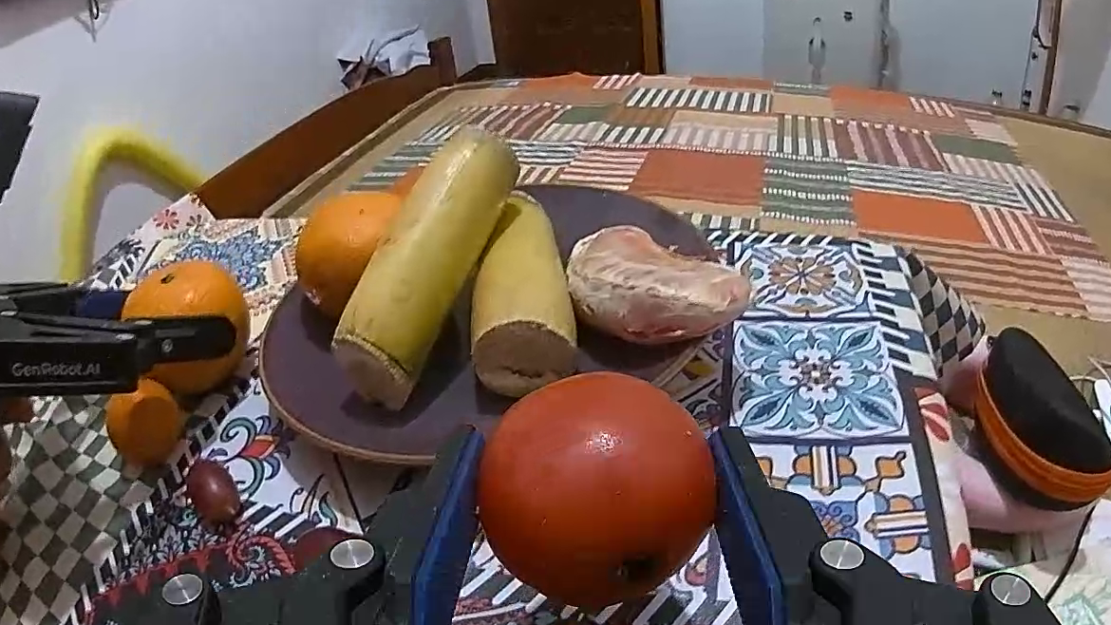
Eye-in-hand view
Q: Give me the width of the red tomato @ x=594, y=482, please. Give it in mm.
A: 44 millimeters
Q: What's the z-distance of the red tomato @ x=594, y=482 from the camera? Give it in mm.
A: 97 millimeters
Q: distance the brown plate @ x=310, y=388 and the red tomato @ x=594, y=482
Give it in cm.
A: 15.1 centimeters
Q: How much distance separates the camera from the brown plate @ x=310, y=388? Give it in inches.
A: 8.0 inches
